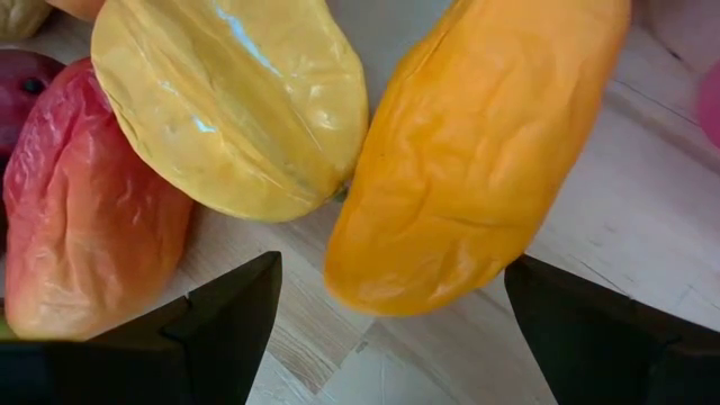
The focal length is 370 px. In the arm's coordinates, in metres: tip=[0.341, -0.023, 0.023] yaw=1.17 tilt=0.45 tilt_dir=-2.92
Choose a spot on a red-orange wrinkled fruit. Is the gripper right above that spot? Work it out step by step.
Red-orange wrinkled fruit: pixel (98, 215)
Spot straight below the gripper: (395, 266)
Error right in the image ≈ -0.099 m
Error up in the image ≈ 0.014 m
Image right, in the arm's axes = (cos(yaw), sin(yaw)) = (cos(1.17), sin(1.17)) = (0.390, 0.921)
Image up, in the arm's axes = (-sin(yaw), cos(yaw)) = (-0.921, 0.390)
Move = error right × image right + error up × image up = -0.099 × (0.390, 0.921) + 0.014 × (-0.921, 0.390) = (-0.052, -0.086) m
Target = tip + move = (0.341, -0.023) + (-0.052, -0.086) = (0.289, -0.109) m
Distance to move = √((-0.052)² + (-0.086)²) = 0.100 m
Lined up (within 0.02 m)? 0.100 ≥ 0.02, so no
